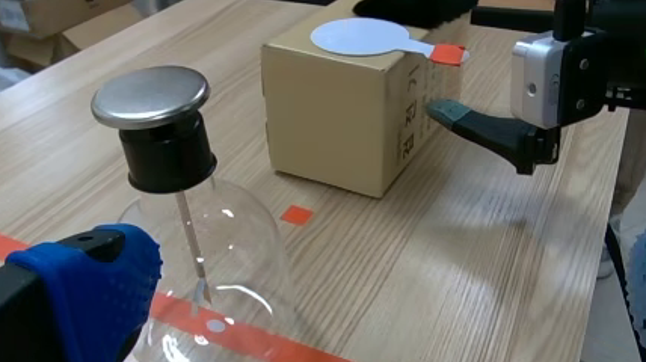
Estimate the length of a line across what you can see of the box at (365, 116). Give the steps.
Real span ≈ 13.2 cm
Edge pixels: (288, 30), (407, 163)
Apparent span = √((407 − 288)² + (163 − 30)²) = 178 px
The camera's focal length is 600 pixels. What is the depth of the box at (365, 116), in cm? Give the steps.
Distance = focal length × real span / apparent span = 600 × 13.2 / 178 = 44.5 cm
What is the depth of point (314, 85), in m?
0.411
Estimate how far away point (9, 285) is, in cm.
8.0
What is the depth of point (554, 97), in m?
0.290
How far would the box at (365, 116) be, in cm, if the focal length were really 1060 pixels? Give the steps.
Distance = focal length × real span / apparent span = 1060 × 13.2 / 178 = 78.6 cm
